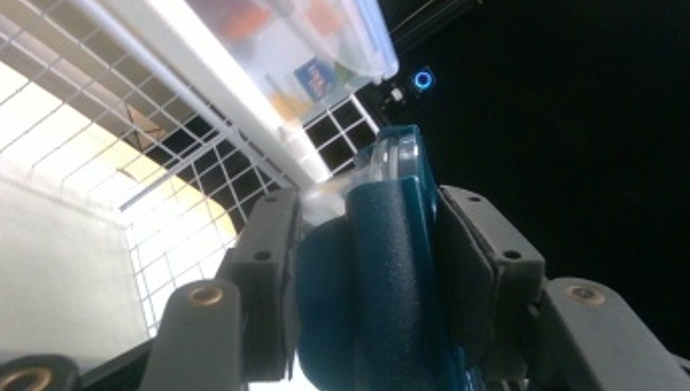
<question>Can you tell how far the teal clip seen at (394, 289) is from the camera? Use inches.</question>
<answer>3.5 inches.</answer>
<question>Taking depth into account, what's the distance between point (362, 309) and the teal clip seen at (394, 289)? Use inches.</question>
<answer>0.3 inches.</answer>
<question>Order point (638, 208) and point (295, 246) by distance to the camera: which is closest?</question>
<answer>Point (295, 246).</answer>
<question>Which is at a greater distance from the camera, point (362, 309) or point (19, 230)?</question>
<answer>Point (19, 230).</answer>
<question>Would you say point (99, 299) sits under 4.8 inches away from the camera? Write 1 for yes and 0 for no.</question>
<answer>0</answer>
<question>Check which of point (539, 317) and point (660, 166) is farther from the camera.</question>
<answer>Point (660, 166).</answer>
